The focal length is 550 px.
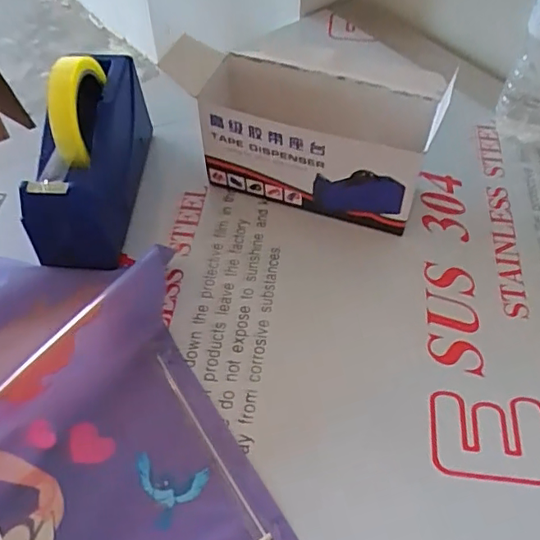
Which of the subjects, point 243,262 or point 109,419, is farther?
point 243,262

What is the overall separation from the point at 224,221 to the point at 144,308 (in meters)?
0.137

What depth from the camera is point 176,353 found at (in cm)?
46.3

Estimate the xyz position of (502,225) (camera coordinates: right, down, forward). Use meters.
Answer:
(0.232, -0.044, 0.538)

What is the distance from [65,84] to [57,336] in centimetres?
21.6

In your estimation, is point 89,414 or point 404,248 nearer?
point 89,414

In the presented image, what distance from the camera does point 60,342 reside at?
1.371 feet

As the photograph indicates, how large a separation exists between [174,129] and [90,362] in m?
0.314

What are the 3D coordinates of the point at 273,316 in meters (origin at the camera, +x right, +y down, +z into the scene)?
(0.004, 0.041, 0.484)

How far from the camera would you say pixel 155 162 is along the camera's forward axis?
0.635 m

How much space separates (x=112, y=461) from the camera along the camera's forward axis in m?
0.403

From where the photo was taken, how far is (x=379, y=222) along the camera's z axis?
52.1cm

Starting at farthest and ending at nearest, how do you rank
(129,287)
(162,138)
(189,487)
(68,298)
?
(162,138) → (68,298) → (129,287) → (189,487)

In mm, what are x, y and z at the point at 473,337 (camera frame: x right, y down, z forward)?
(176, 59, 464)

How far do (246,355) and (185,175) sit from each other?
0.279m

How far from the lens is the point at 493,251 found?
0.518 m

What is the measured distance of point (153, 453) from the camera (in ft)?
1.343

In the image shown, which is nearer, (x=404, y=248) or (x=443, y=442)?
(x=443, y=442)

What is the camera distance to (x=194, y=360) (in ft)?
1.507

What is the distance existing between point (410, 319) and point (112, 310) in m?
0.253

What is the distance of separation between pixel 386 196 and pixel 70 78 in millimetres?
293

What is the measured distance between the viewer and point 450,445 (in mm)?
405

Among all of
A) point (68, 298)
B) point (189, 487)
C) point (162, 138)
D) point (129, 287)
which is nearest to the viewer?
point (189, 487)
